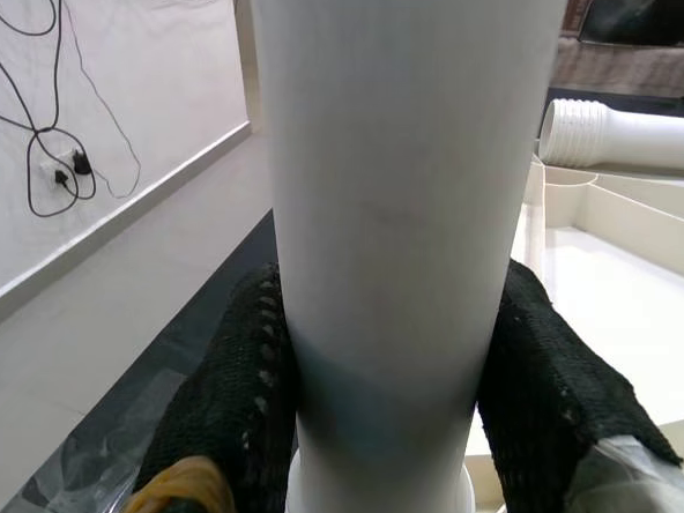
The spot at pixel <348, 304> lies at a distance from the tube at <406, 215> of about 0.015 m.
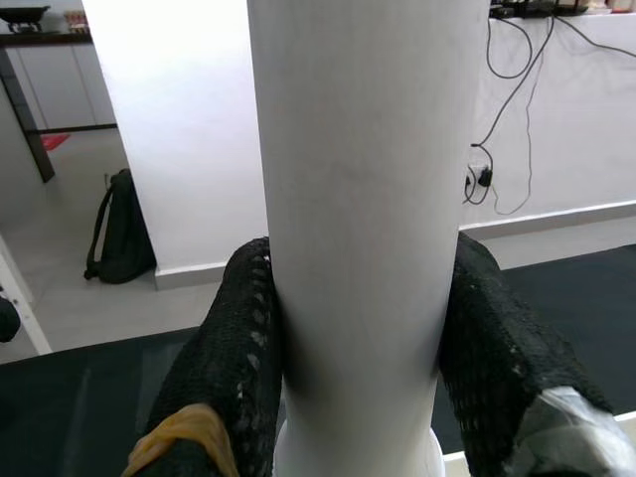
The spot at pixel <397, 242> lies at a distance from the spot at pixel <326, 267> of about 0.012 m.
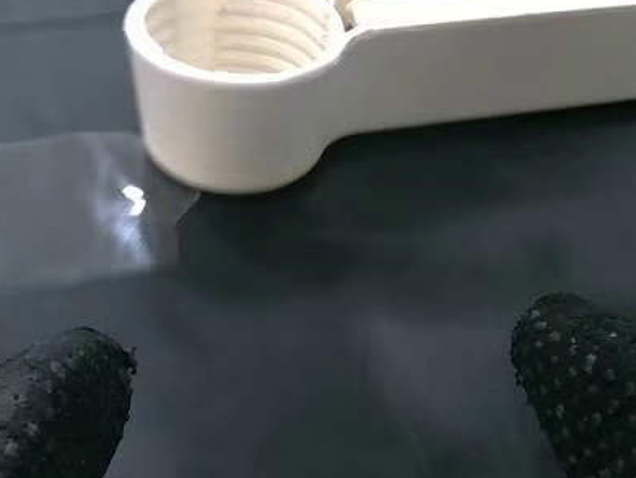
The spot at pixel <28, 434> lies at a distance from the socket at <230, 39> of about 0.133 m.
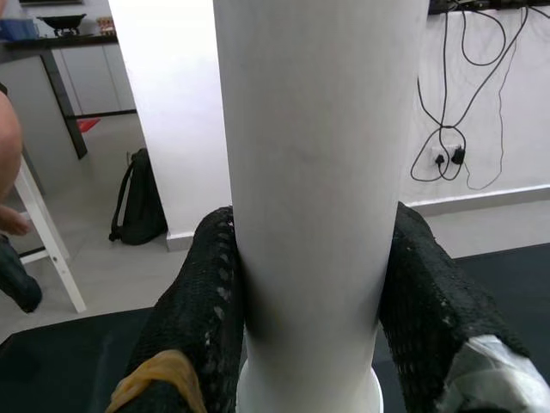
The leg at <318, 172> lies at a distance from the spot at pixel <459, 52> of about 1.384 m.
